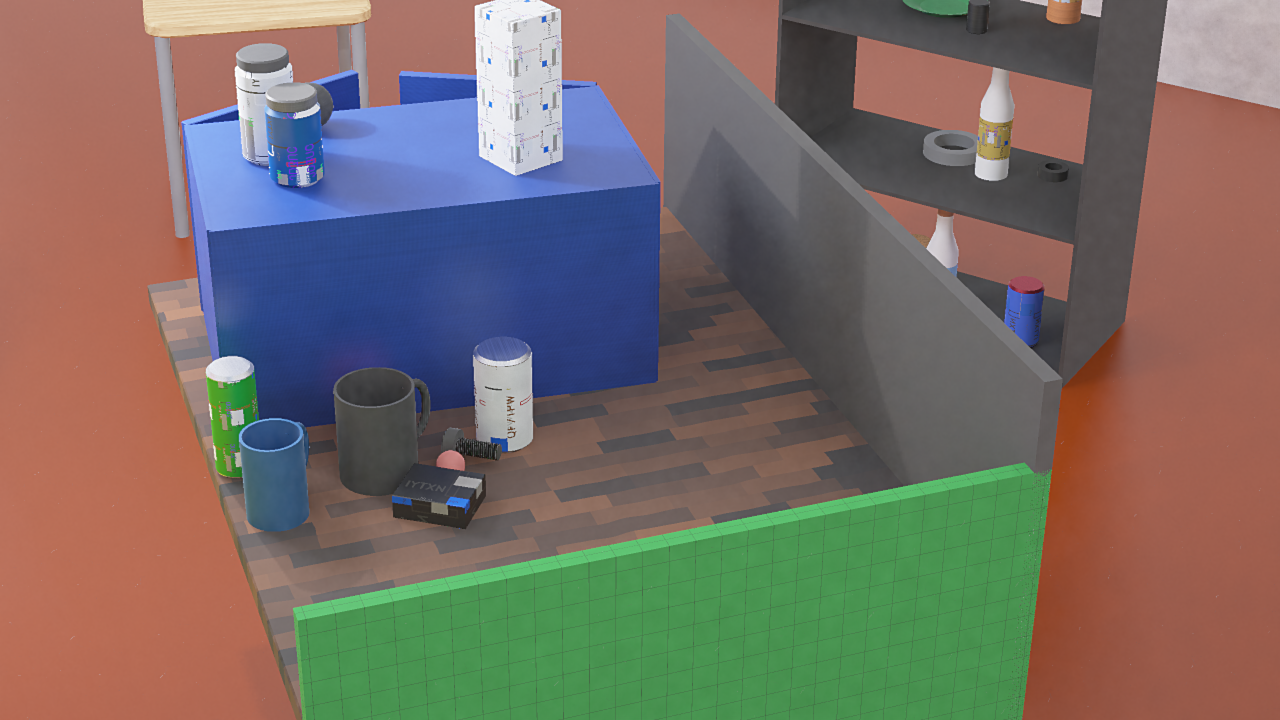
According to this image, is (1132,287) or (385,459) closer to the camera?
(385,459)

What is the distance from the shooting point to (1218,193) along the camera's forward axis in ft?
15.323

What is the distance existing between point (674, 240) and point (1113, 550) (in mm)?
986

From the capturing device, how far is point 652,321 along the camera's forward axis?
8.625 ft

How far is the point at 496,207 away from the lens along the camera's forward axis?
2.501 metres

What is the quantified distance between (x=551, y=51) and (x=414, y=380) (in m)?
0.410

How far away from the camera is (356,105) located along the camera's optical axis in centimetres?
284.6

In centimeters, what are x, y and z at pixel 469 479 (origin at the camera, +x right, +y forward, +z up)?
(-18.9, 242.5, -13.2)

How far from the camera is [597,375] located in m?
2.646

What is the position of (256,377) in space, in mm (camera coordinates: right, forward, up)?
(-443, 2527, -20)

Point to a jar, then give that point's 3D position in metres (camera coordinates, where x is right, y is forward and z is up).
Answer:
(294, 135), at (-0.392, 2.485, 0.255)

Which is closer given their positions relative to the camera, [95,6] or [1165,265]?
[1165,265]

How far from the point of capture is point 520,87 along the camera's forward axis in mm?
2507

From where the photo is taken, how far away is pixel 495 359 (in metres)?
2.473

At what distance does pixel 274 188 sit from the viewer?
2.522m

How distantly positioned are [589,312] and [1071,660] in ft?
3.555

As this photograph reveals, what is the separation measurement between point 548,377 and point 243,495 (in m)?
0.401

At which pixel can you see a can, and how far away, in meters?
[503, 393], 2.485 meters

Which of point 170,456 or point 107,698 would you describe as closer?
point 107,698
